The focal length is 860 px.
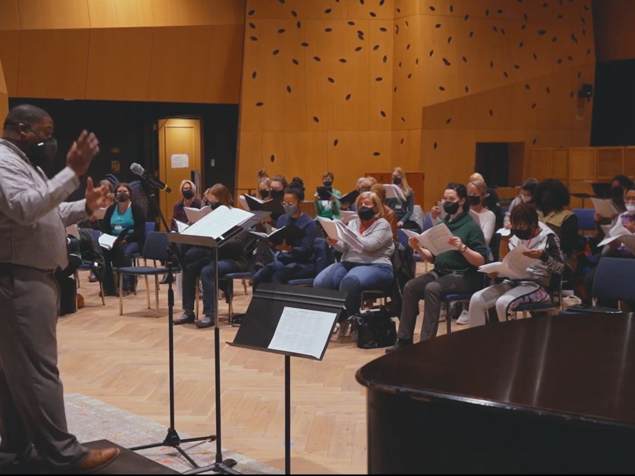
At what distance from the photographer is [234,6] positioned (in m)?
15.5

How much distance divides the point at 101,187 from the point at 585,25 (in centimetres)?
1440

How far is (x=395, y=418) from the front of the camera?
2.86m

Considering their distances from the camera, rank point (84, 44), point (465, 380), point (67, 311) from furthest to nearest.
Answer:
point (84, 44) → point (67, 311) → point (465, 380)

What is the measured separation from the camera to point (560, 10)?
16.5 meters

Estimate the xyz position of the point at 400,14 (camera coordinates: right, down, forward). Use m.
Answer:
(1.49, -4.03, 15.56)

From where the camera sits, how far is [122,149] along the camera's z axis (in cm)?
1648

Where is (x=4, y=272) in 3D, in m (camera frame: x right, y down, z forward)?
(-1.23, 0.14, 3.37)

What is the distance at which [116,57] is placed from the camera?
14.6 m

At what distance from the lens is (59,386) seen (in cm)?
347

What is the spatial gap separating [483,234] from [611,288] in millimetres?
1551

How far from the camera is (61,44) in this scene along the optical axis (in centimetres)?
1404

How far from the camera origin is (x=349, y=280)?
6.83 m

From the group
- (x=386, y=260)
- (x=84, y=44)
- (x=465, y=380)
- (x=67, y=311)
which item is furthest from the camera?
(x=84, y=44)

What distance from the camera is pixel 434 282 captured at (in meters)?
6.45

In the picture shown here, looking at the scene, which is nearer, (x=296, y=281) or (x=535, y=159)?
(x=296, y=281)

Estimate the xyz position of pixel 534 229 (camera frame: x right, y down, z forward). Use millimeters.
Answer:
(1537, -63, 6139)

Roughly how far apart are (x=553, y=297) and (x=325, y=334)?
3.23m

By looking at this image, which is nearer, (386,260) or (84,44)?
(386,260)

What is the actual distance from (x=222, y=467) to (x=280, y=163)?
11932mm

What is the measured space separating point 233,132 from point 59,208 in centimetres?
1336

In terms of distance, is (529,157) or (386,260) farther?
(529,157)

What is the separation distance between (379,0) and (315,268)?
30.6 ft
